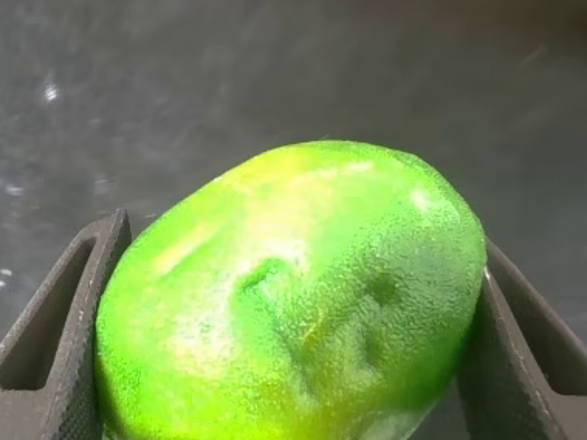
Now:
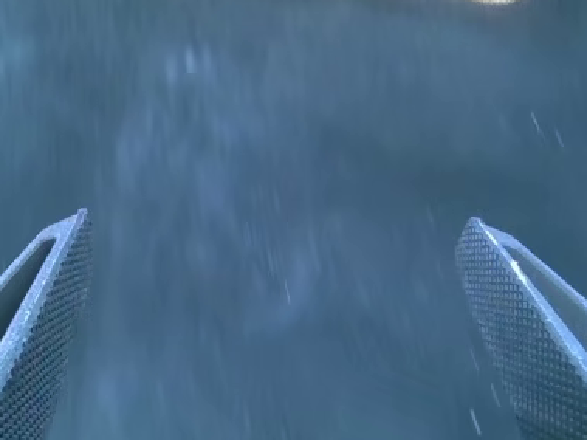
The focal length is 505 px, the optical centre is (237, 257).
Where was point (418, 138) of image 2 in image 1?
out of view
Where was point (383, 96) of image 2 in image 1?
out of view
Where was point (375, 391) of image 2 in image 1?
out of view
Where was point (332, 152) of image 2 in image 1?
out of view
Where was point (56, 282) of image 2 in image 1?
on the gripper
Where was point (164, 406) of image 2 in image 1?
out of view
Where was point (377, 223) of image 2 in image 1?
out of view
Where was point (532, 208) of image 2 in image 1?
out of view
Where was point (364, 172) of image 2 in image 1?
out of view
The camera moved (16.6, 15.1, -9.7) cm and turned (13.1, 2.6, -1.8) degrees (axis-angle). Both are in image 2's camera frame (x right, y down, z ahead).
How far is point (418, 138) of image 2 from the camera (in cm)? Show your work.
In image 1: out of view, so can't triangulate
Depth ≈ 29.3 cm
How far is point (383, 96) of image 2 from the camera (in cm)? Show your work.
In image 1: out of view, so can't triangulate
Depth ≈ 29.2 cm
